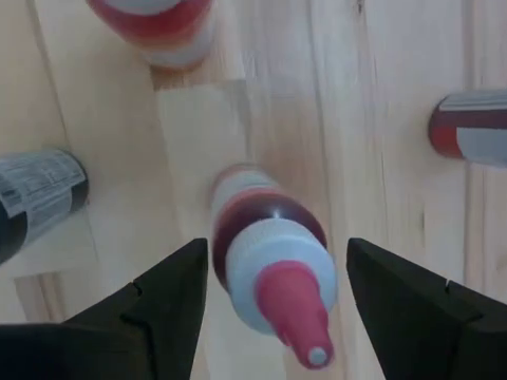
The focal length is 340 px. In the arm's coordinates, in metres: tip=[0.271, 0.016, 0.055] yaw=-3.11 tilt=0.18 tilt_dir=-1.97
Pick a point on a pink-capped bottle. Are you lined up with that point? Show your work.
Pink-capped bottle: at (270, 259)
Going straight down, the gripper lands at: (277, 249)
Error right in the picture ≈ -0.006 m
Error up in the picture ≈ 0.007 m (measured parallel to the ground, though from here the point appears below the landing spot)
Picture right, in the arm's axes = (cos(yaw), sin(yaw)) = (cos(-3.11), sin(-3.11)) = (-1.000, -0.032)
Picture up, in the arm's axes = (-sin(yaw), cos(yaw)) = (0.032, -1.000)
Move = error right × picture right + error up × picture up = -0.006 × (-1.000, -0.032) + 0.007 × (0.032, -1.000) = (0.006, -0.007) m
New position = tip + move = (0.271, 0.016) + (0.006, -0.007) = (0.277, 0.009) m
Distance to move = √(0.006² + (-0.007)²) = 0.009 m
Lined up (within 0.02 m)? 0.009 < 0.02, so yes
